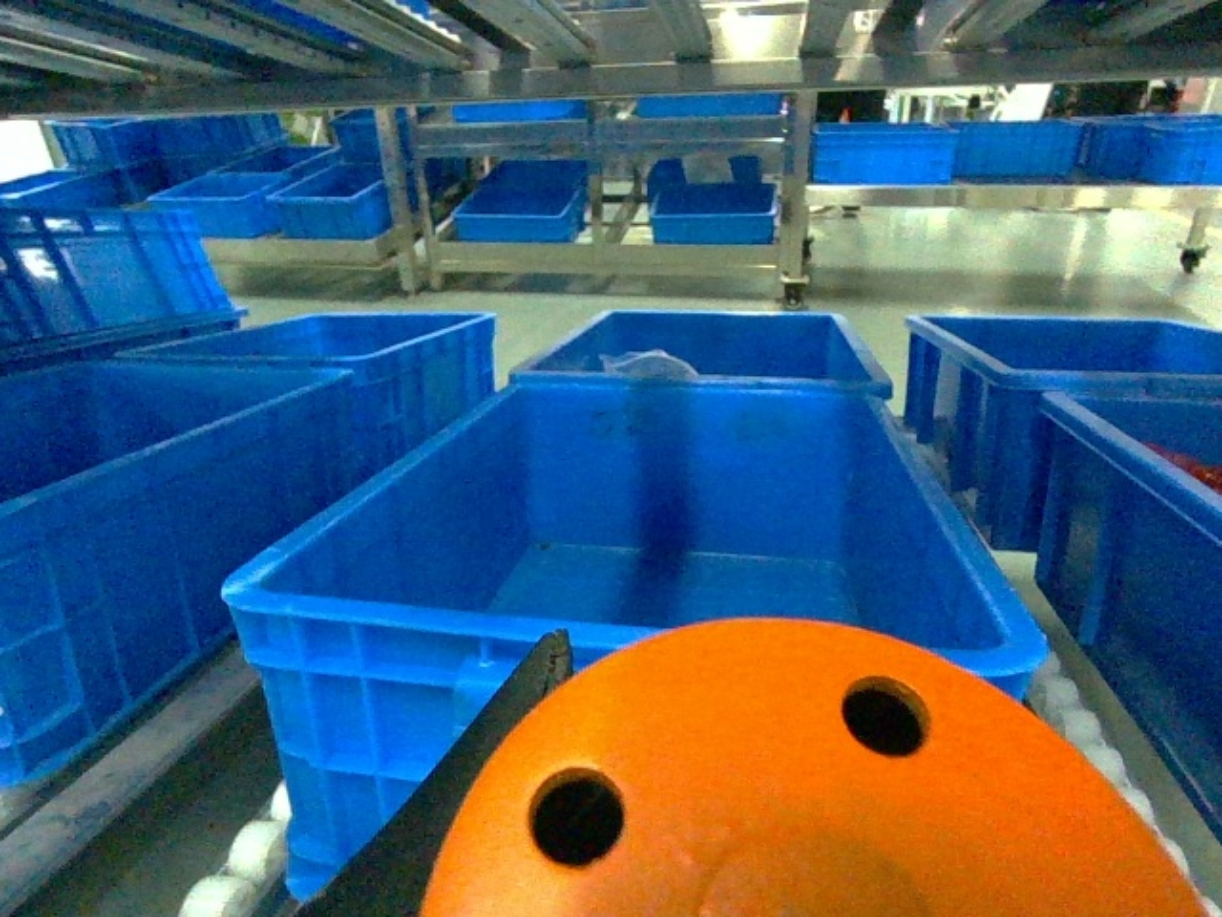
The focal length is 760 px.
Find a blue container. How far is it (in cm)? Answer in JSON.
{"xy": [736, 348], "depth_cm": 108.7}
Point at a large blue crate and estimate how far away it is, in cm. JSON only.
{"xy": [149, 478], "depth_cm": 49.8}
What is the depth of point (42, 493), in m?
0.422
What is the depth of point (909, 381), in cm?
106.0
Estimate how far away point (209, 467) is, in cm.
55.6
